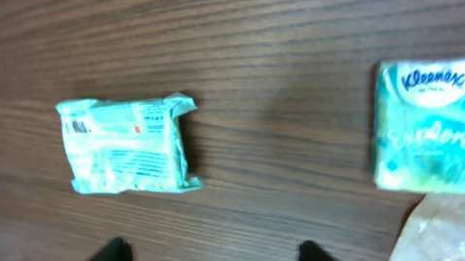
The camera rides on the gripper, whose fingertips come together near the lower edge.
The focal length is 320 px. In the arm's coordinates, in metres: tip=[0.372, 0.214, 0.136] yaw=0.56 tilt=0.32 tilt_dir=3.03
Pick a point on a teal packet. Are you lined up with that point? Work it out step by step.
Teal packet: pixel (121, 137)
Going straight down, the gripper lands at: (273, 145)
Offset right in the picture ≈ -0.104 m
Offset up in the picture ≈ 0.005 m
Picture right, in the arm's axes = (cos(yaw), sin(yaw)) = (cos(0.56), sin(0.56)) = (0.847, 0.531)
Picture up, in the arm's axes = (-sin(yaw), cos(yaw)) = (-0.531, 0.847)
Move = offset right · picture right + offset up · picture up = -0.104 · (0.847, 0.531) + 0.005 · (-0.531, 0.847) = (-0.091, -0.051) m
Goal = tip + move = (0.372, 0.214) + (-0.091, -0.051) = (0.281, 0.163) m
Distance to move = √((-0.091)² + (-0.051)²) = 0.104 m
Lined up (within 0.02 m)? 0.104 ≥ 0.02, so no
